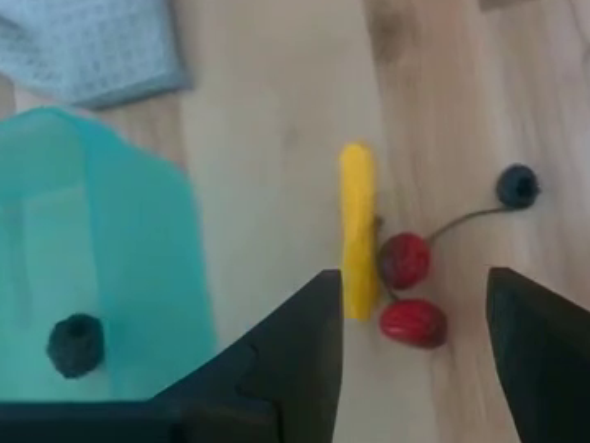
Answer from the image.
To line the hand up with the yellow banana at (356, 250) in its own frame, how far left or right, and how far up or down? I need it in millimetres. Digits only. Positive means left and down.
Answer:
(14, 31)
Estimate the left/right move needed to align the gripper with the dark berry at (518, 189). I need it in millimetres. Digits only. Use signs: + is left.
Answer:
-43
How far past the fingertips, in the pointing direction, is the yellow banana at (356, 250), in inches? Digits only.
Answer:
3.1
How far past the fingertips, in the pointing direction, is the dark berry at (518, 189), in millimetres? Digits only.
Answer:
79
